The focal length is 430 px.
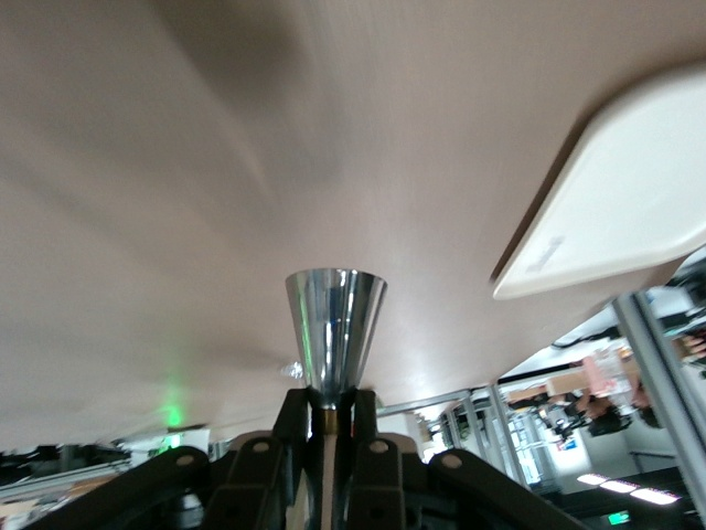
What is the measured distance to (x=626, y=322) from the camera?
2.059ft

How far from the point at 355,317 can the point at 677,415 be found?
620 mm

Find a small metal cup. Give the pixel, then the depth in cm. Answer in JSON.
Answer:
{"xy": [333, 325], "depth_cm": 15.2}

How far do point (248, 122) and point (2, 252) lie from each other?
0.16 metres

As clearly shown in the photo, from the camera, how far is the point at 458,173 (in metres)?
0.25

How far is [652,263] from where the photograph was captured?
1.568 feet

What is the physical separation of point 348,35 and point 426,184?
11.5 cm

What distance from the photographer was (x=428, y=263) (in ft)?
1.22

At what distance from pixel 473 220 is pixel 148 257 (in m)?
0.22

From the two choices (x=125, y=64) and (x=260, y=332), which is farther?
(x=260, y=332)

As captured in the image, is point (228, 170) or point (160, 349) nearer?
point (228, 170)

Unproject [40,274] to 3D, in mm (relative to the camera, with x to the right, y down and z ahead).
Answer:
(-193, 3, 258)

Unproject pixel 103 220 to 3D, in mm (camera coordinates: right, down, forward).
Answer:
(-132, -26, 222)

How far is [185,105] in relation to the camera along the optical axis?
0.17 m

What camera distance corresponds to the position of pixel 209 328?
412 mm

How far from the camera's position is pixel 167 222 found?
0.773 feet

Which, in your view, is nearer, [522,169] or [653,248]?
[522,169]

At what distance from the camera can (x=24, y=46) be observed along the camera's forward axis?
133 mm
